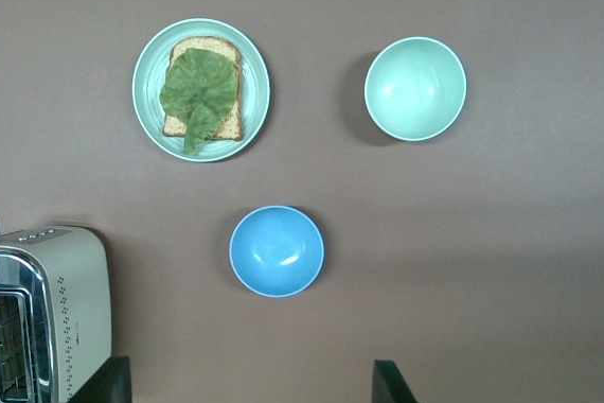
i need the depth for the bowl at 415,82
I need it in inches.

23.0 in

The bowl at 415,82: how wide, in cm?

13.5 cm

